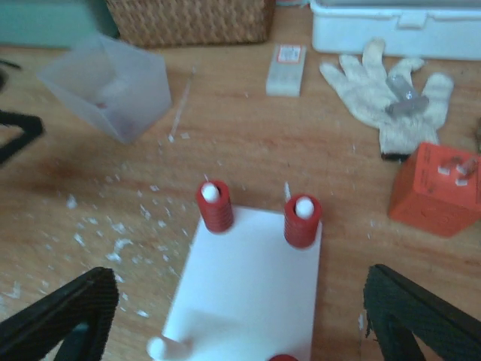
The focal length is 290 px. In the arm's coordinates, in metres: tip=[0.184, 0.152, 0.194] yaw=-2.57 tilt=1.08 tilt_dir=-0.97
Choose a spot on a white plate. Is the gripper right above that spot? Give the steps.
White plate: at (252, 278)
Spot straight below the gripper: (257, 340)
Offset right in the picture ≈ -0.003 m
Offset up in the picture ≈ 0.049 m
Picture right, in the arm's axes = (cos(yaw), sin(yaw)) = (cos(-2.57), sin(-2.57)) = (-0.841, -0.541)
Picture up, in the arm's axes = (-sin(yaw), cos(yaw)) = (0.541, -0.841)
Move = offset right × picture right + offset up × picture up = -0.003 × (-0.841, -0.541) + 0.049 × (0.541, -0.841) = (0.029, -0.040) m
New position = tip + move = (0.184, 0.152) + (0.029, -0.040) = (0.213, 0.112) m
Length of the move = √(0.029² + (-0.040)²) = 0.049 m
Lined up (within 0.02 m)? 0.049 ≥ 0.02, so no
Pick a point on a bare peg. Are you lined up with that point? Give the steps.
Bare peg: at (161, 347)
Spot straight below the gripper: (257, 340)
Offset right in the picture ≈ -0.059 m
Offset up in the picture ≈ -0.011 m
Picture right, in the arm's axes = (cos(yaw), sin(yaw)) = (cos(-2.57), sin(-2.57)) = (-0.841, -0.541)
Picture up, in the arm's axes = (-sin(yaw), cos(yaw)) = (0.541, -0.841)
Move = offset right × picture right + offset up × picture up = -0.059 × (-0.841, -0.541) + (-0.011) × (0.541, -0.841) = (0.044, 0.041) m
New position = tip + move = (0.184, 0.152) + (0.044, 0.041) = (0.228, 0.193) m
Length of the move = √(0.044² + 0.041²) = 0.060 m
Lined up (within 0.02 m)? 0.060 ≥ 0.02, so no
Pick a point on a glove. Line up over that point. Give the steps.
Glove: at (391, 97)
Spot straight below the gripper: (257, 340)
Offset right in the picture ≈ 0.188 m
Offset up in the picture ≈ 0.283 m
Picture right, in the arm's axes = (cos(yaw), sin(yaw)) = (cos(-2.57), sin(-2.57)) = (-0.841, -0.541)
Picture up, in the arm's axes = (-sin(yaw), cos(yaw)) = (0.541, -0.841)
Move = offset right × picture right + offset up × picture up = 0.188 × (-0.841, -0.541) + 0.283 × (0.541, -0.841) = (-0.005, -0.340) m
New position = tip + move = (0.184, 0.152) + (-0.005, -0.340) = (0.179, -0.188) m
Length of the move = √((-0.005)² + (-0.340)²) = 0.340 m
Lined up before the move (within 0.02 m)? 0.340 ≥ 0.02, so no
